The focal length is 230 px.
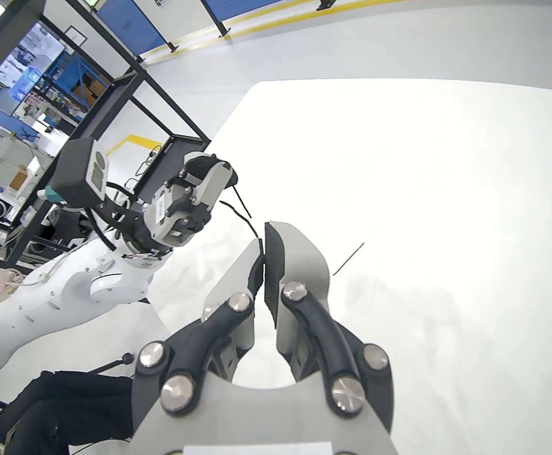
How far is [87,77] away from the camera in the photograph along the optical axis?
2.827 meters

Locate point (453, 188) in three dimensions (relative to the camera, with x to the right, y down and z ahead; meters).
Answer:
(0.226, -0.049, 0.286)

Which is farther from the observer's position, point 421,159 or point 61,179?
point 421,159

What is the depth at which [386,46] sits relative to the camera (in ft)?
4.482

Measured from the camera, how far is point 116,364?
3.634ft

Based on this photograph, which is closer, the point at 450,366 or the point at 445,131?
the point at 450,366

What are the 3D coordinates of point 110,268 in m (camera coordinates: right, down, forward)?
(-0.219, 0.055, 0.297)

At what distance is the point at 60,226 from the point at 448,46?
2.801 m

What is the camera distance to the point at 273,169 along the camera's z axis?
451mm

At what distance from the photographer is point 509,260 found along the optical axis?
0.765ft

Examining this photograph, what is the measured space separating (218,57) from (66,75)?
6.778 ft

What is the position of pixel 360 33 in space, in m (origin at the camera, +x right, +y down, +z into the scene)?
(0.599, -1.379, 1.526)

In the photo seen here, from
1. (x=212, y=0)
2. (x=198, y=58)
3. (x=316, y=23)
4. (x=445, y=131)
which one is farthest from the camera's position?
(x=198, y=58)

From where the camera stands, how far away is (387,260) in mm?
292

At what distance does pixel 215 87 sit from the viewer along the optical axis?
2162 mm

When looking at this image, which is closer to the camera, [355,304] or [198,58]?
[355,304]

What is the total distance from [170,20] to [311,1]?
2.010m

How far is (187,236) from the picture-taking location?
270 millimetres

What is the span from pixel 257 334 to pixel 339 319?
4.71 inches

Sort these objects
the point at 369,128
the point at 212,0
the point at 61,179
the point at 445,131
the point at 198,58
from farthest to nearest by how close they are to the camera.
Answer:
the point at 198,58 > the point at 212,0 > the point at 369,128 > the point at 445,131 > the point at 61,179

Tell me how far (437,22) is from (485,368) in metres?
1.894

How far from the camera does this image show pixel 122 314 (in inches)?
52.82

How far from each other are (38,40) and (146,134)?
205.3 cm
